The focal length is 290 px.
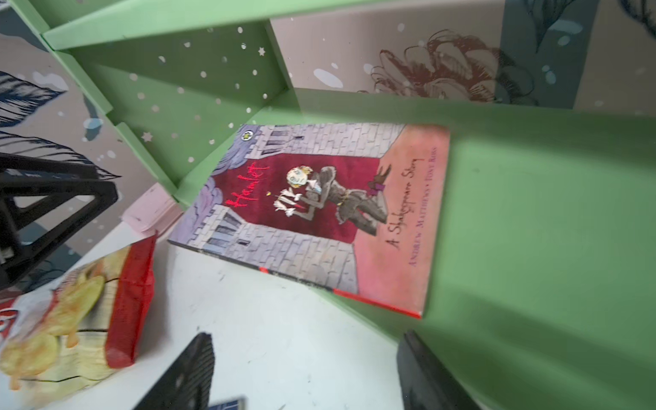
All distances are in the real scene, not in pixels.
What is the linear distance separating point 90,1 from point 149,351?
32.4 cm

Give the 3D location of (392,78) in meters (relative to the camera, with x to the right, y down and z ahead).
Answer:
(0.106, -0.198, 0.476)

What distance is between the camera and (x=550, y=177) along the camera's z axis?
0.593 ft

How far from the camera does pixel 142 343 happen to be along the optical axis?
1.073 ft

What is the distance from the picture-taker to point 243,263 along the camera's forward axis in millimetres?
193

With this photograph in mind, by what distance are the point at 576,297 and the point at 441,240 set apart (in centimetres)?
5.9

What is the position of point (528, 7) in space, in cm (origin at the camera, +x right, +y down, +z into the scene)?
(23.1, -21.4, 33.5)

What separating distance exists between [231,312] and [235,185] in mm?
154

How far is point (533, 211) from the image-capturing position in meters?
0.171

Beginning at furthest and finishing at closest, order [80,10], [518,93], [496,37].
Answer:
1. [518,93]
2. [496,37]
3. [80,10]

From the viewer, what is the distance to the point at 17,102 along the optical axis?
1.297 feet

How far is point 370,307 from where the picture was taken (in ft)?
0.520

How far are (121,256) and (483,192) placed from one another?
427mm

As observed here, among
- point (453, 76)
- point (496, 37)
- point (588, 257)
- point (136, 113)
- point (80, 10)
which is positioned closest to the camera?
point (588, 257)

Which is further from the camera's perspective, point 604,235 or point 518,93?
point 518,93

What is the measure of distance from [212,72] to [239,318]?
0.815 feet

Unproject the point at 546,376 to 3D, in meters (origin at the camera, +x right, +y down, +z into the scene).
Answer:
(0.086, 0.063, 0.126)

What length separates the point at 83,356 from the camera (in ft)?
0.940

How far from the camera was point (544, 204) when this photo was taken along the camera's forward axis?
0.563 feet

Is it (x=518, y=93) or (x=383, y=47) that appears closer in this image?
(x=518, y=93)

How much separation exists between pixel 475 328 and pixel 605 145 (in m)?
0.139

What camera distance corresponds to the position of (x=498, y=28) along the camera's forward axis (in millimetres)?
363
